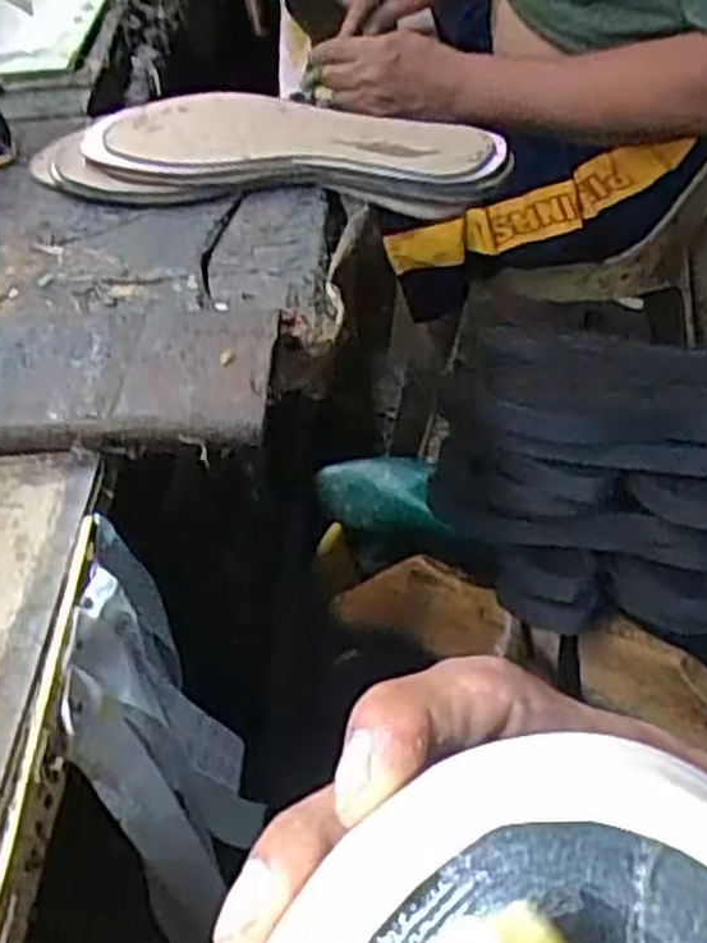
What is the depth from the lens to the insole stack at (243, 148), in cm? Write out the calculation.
Opposite edges: (40, 151), (510, 172)
Real size across the view: about 27.1 cm
Size in the image = sqrt((510 - 40)^2 + (172 - 151)^2) = 470 px
Focal length: about 940 px
Depth = focal length * real size / size in the image = 940 * 27.1 / 470 = 54.2 cm
